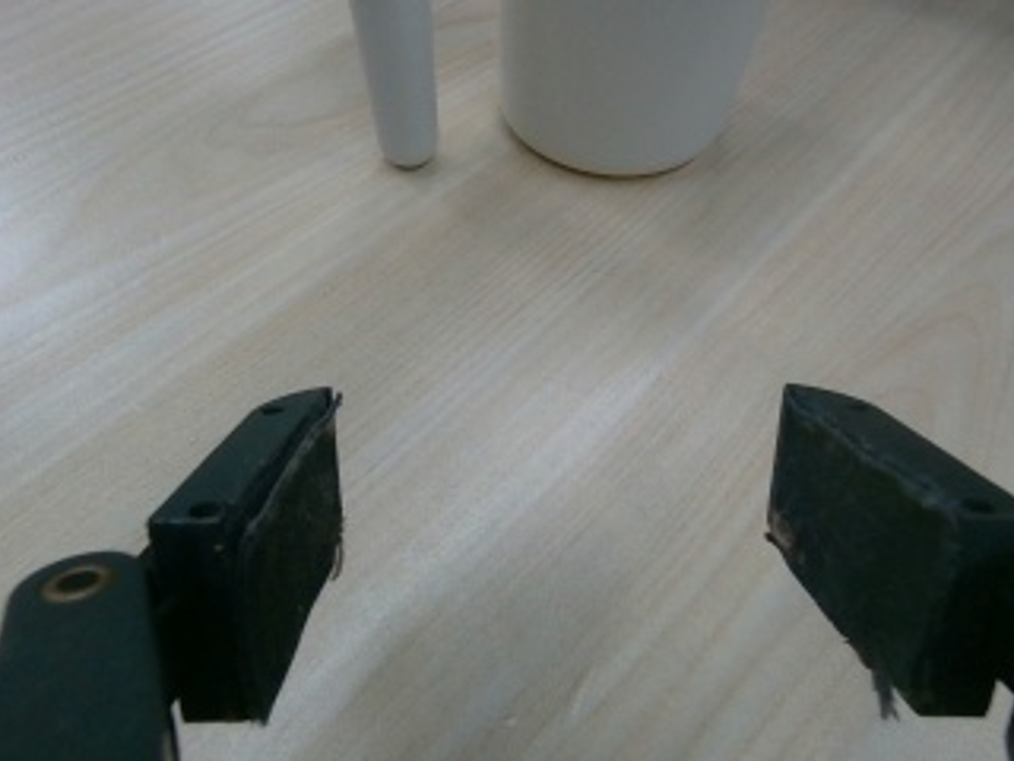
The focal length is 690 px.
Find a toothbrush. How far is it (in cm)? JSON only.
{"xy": [397, 80], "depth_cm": 17.5}
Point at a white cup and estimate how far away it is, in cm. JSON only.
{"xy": [625, 80], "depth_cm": 17.5}
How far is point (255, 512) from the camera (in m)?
0.070
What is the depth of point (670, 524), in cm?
14.2
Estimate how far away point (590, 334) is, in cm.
16.9
